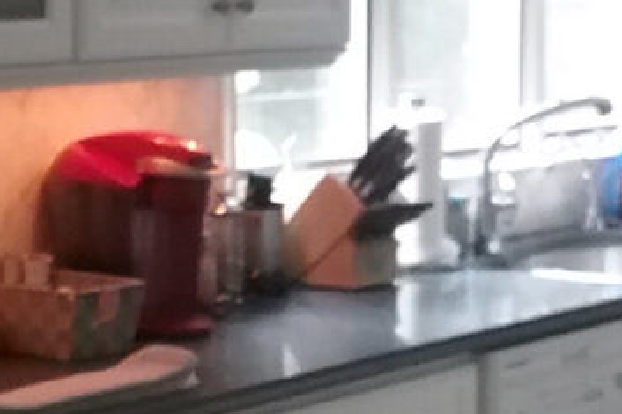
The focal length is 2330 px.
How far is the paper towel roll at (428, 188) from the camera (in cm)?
475.8
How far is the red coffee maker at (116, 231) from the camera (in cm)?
393.6
